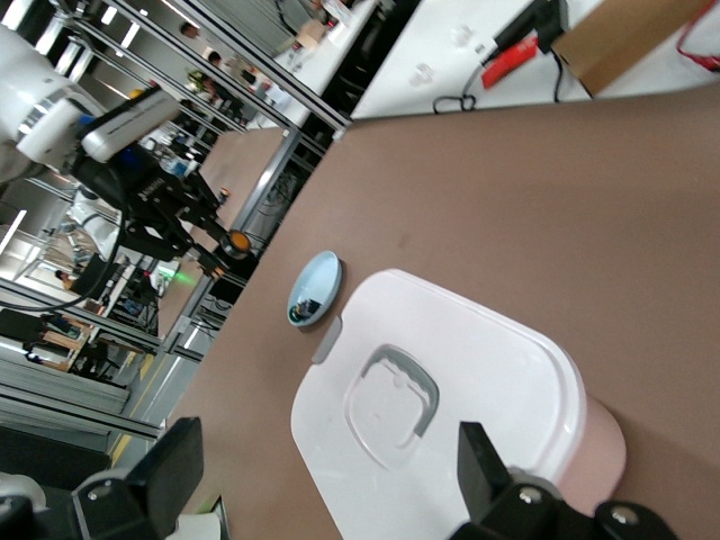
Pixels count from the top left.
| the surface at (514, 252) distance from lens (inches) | 23.3 |
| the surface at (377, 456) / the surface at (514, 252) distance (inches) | 13.3 |
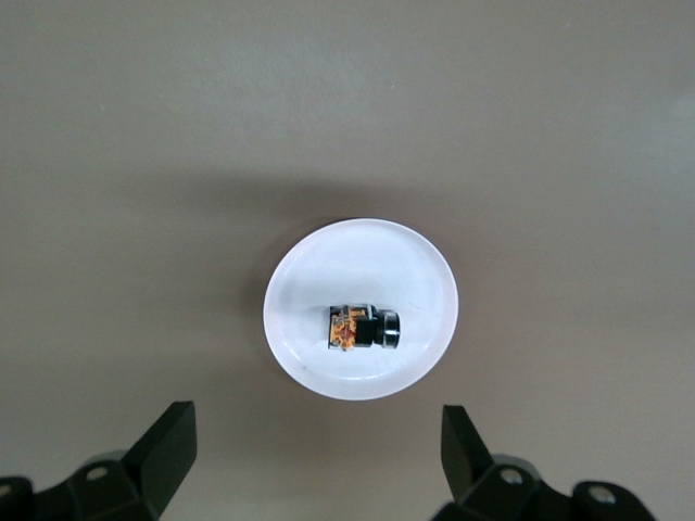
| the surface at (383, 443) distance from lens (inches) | 18.0 |
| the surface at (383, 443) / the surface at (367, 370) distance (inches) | 3.7 |
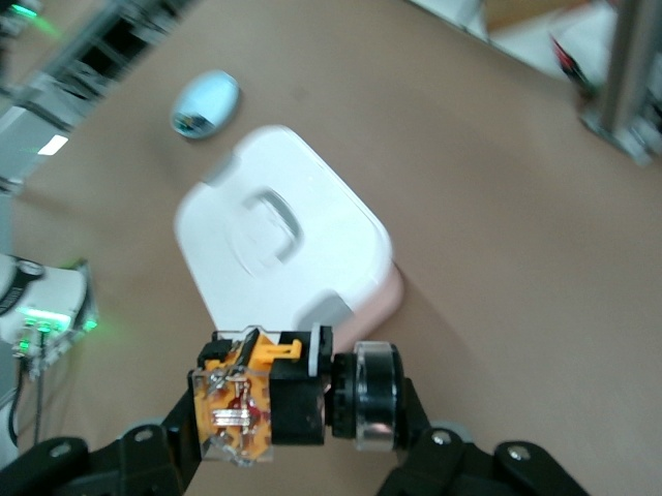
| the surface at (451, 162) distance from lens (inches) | 24.3 |
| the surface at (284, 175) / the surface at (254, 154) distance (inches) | 3.0 |
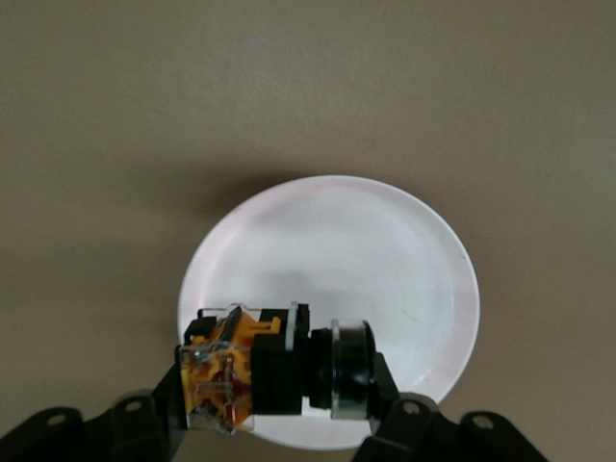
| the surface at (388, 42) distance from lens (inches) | 8.1 |
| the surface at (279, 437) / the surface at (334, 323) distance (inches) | 6.0 |
